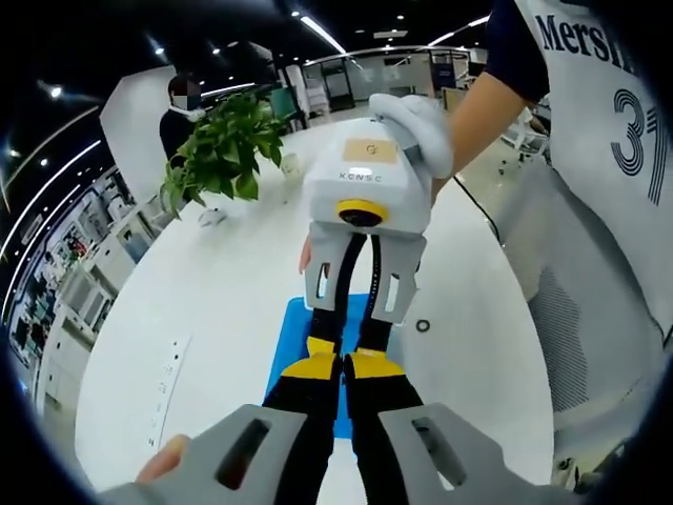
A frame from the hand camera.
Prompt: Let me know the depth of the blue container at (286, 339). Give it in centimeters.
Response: Roughly 25.5 centimeters.

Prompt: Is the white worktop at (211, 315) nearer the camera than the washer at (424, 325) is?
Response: Nope.

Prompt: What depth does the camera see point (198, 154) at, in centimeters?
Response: Roughly 43.8 centimeters.

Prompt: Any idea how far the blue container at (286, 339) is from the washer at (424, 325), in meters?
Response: Roughly 0.179 meters.

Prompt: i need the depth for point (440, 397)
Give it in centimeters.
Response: Roughly 19.7 centimeters.

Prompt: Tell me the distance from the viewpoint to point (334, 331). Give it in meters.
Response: Roughly 0.153 meters.

